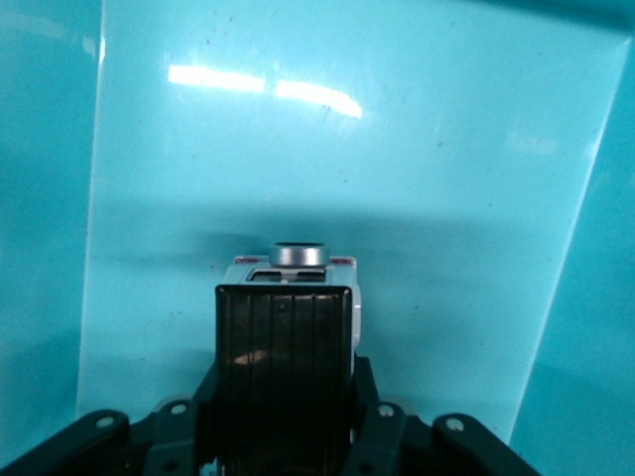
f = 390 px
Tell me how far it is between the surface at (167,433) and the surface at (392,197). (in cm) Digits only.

12.2

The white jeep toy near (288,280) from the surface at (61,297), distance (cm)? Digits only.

10.1

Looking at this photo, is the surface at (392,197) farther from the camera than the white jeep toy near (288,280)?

yes

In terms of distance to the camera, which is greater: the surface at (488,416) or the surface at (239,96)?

surface at (488,416)

